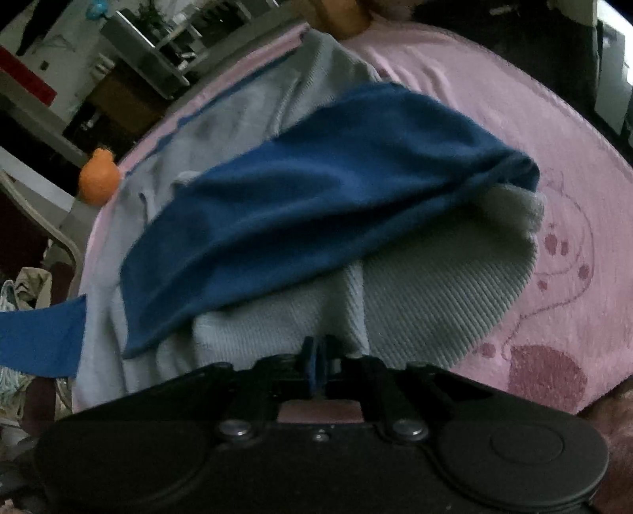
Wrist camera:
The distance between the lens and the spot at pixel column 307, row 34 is 29.1 cm.
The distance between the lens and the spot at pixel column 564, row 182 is 13.3 cm.
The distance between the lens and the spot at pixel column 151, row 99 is 166.1 cm.
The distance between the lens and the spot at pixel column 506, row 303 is 12.1 cm.
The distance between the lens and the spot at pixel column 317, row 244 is 17.1 cm.
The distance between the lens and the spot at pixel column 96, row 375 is 25.8 cm.
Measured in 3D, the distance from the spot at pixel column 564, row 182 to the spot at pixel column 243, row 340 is 23.0 cm.
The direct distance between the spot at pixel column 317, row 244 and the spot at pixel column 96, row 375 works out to 31.4 cm.
